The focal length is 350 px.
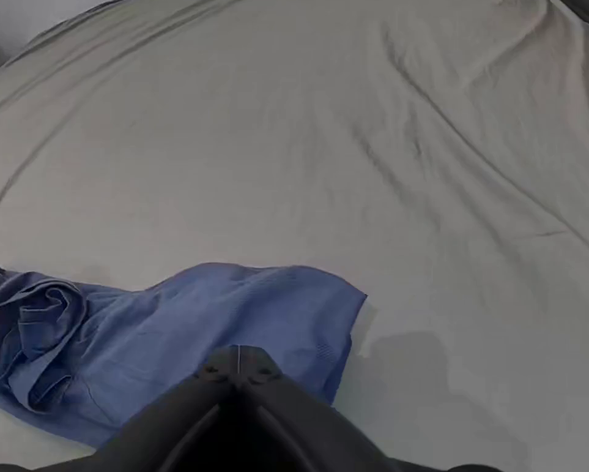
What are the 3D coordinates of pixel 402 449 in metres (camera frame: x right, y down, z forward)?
(0.076, 0.142, 0.201)

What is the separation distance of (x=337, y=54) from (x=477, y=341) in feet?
1.413

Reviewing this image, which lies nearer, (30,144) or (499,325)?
(499,325)

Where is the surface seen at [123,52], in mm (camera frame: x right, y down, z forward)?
(-377, -415, 647)

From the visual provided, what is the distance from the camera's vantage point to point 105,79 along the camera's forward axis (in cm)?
58.0

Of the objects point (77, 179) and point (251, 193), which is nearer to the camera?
point (251, 193)

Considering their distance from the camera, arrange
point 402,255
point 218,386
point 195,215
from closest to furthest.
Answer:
point 218,386
point 402,255
point 195,215

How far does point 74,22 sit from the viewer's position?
3.282 feet

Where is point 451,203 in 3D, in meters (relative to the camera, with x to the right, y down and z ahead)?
(0.145, -0.027, 0.301)

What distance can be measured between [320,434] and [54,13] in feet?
5.744

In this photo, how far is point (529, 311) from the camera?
9.25 inches

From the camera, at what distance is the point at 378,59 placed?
1.488 ft

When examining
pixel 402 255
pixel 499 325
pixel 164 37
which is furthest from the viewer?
pixel 164 37

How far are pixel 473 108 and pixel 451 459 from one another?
359 mm

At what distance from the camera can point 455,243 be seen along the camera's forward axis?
27.9cm

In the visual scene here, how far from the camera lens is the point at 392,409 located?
0.218 meters

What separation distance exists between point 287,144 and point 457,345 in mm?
265

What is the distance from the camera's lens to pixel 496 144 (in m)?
0.331

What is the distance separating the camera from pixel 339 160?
0.352 metres

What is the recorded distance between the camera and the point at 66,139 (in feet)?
1.561

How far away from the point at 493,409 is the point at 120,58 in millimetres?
850

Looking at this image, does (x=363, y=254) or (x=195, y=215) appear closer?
(x=363, y=254)

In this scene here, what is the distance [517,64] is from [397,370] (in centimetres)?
45.5
